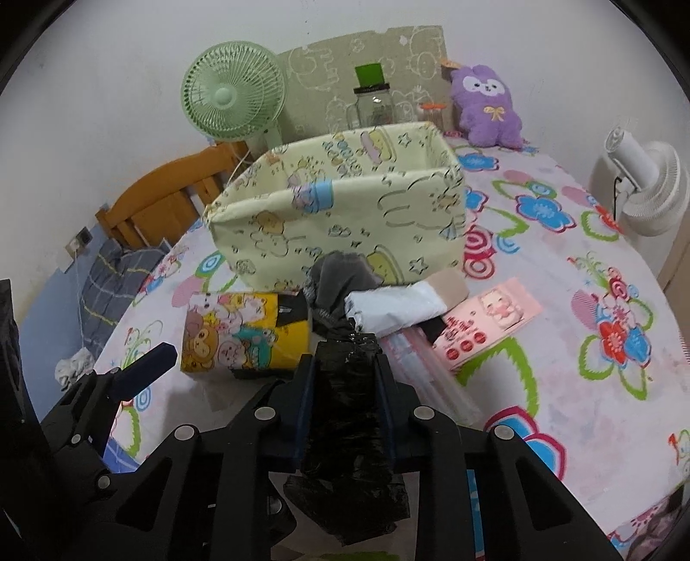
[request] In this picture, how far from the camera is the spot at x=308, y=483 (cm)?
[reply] 8.7
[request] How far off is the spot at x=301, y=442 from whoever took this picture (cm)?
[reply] 6.8
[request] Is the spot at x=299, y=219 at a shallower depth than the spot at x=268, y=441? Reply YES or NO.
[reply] NO
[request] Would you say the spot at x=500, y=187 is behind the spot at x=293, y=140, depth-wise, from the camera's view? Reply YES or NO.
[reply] NO
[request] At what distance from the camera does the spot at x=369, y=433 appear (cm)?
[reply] 10.1
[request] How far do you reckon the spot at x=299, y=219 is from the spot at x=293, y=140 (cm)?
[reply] 56.9
